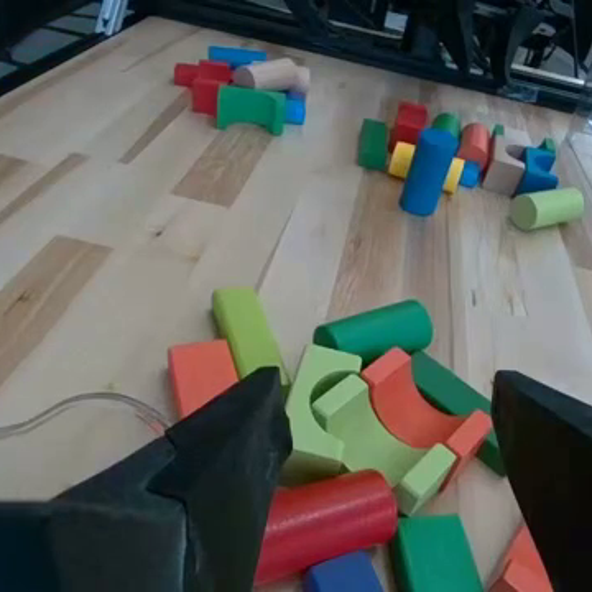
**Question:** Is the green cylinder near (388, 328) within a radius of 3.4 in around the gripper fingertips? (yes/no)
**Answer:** No.

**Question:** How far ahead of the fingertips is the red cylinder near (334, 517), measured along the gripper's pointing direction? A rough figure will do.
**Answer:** 6 cm.

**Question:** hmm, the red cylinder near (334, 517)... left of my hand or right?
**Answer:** Left.

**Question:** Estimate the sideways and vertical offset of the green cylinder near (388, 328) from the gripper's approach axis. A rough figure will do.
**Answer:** Right by 1 cm, down by 6 cm.

